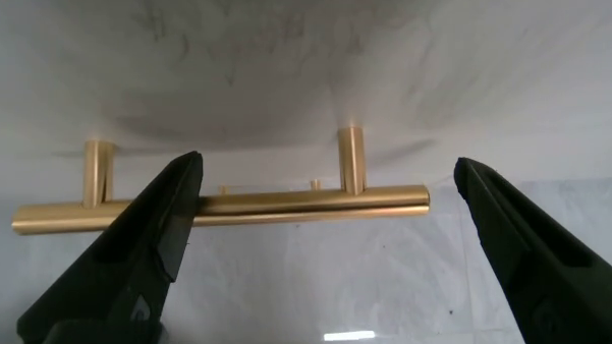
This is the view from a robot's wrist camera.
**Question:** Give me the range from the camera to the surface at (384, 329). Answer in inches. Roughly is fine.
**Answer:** 21in.

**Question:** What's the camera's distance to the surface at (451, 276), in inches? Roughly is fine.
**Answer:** 21in.

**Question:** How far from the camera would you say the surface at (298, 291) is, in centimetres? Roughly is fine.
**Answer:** 54cm.

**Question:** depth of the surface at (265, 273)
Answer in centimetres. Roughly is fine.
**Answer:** 54cm.

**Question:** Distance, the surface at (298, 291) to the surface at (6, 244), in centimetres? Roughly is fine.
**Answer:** 47cm.

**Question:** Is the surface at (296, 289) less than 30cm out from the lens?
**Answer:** No.

